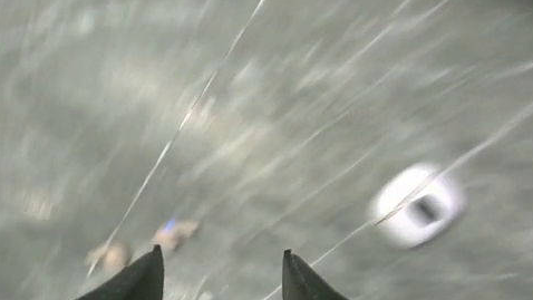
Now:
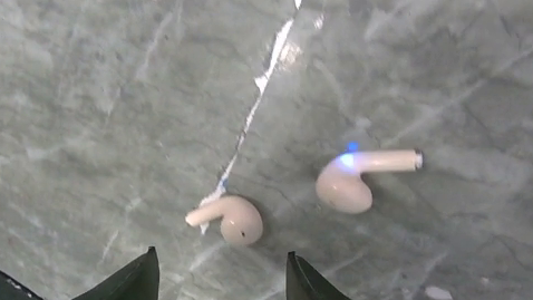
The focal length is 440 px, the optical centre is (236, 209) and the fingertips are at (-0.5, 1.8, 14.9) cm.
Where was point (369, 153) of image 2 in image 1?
[180, 222]
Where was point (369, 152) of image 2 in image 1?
[180, 221]
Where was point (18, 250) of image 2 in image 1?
out of view
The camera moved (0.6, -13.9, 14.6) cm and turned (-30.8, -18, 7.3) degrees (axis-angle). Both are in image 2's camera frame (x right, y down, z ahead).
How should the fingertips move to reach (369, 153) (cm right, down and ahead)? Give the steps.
Match in image 1: (180, 222)
Lens distortion: small
Without the rotation = (180, 222) rotated by (30.8, 18, -7.3) degrees = (310, -40)
Shift in y = -40 - 153 = -193 px
Pixels from centre = -40 - 209 = -249 px
Depth = (focal length · move down - pixels from centre · move ahead) / shift = (440 · (-13.9) - (-249) · 14.6) / (-193) = (-6116 - (-3635.4)) / (-193) = -2480.6 / (-193) = 12.9 cm
Right of the camera = (x - centre x) · depth / focal length = (369 - 236) · 12.9 / 440 = 3.9 cm
Down from the camera = (y - centre y) · depth / focal length = (153 - 209) · 12.9 / 440 = -1.6 cm
Offset = (right, down, depth) - fingertips = (3.9, -1.6, 12.9) - (-0.5, 1.8, 14.9) = (4.4, -3.4, -2.0) cm
Between the fingers? no
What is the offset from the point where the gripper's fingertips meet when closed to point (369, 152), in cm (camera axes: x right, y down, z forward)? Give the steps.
Match in image 1: (180, 221)
Lens distortion: small
Without the rotation = (180, 221) rotated by (30.8, 18, -7.3) degrees = (310, -41)
Shift in y = -41 - 152 = -193 px
Pixels from centre = -41 - 209 = -250 px
Depth = (focal length · move down - pixels from centre · move ahead) / shift = (440 · (-13.9) - (-250) · 14.6) / (-193) = (-6116 - (-3650)) / (-193) = -2466 / (-193) = 12.8 cm
Right of the camera = (x - centre x) · depth / focal length = (369 - 236) · 12.8 / 440 = 3.9 cm
Down from the camera = (y - centre y) · depth / focal length = (152 - 209) · 12.8 / 440 = -1.7 cm
Offset = (right, down, depth) - fingertips = (3.9, -1.7, 12.8) - (-0.5, 1.8, 14.9) = (4.4, -3.5, -2.1) cm
Between the fingers? no
